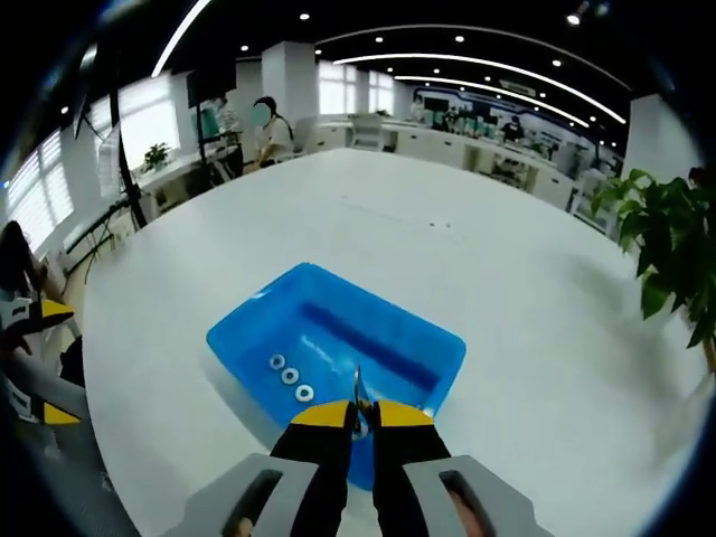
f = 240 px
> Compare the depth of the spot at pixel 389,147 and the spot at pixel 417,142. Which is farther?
spot at pixel 389,147
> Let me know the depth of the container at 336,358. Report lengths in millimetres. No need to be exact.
205
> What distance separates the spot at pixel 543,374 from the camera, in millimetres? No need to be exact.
183
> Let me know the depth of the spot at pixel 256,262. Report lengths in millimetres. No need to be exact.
314
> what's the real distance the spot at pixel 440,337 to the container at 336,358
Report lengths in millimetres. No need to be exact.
94
